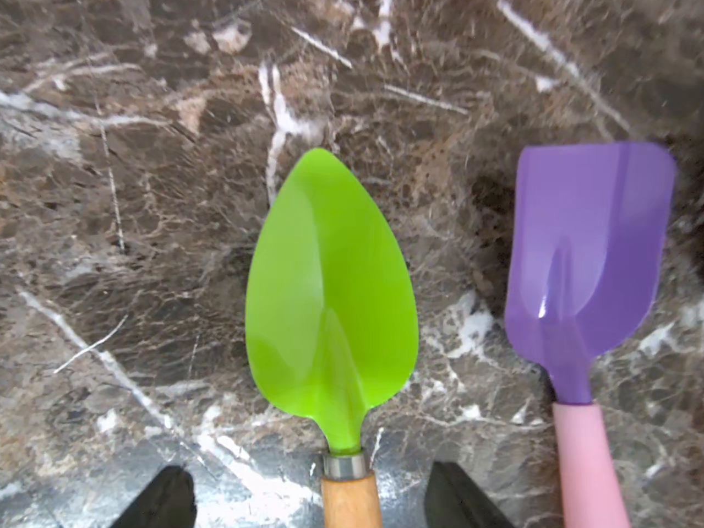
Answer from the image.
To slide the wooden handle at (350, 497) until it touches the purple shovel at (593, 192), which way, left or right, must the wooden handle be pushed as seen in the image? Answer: right
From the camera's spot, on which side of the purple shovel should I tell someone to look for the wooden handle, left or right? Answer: left
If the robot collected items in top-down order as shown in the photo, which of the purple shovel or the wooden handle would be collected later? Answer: the wooden handle
